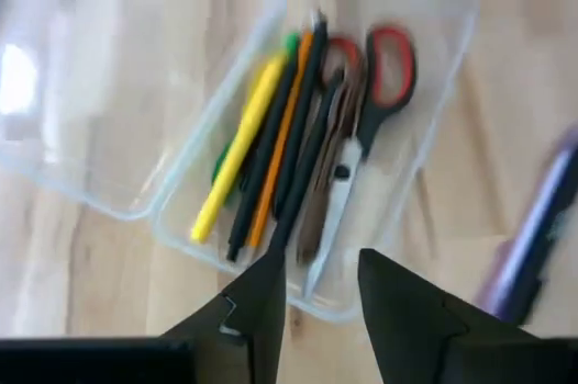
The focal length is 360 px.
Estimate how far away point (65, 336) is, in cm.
21.6
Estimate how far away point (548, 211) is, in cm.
20.0
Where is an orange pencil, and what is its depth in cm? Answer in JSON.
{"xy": [268, 188], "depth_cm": 21.9}
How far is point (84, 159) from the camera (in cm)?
25.2
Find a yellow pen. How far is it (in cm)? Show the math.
Position in the image: (256, 109)
Endpoints: (195, 242), (284, 48)
Span in pixels = √((284 - 195)² + (242 - 48)²) = 213 px
Actual span ≈ 14.1 cm
Distance from the camera = focal length · actual span / span in pixels = 360 · 14.1 / 213 = 23.8 cm
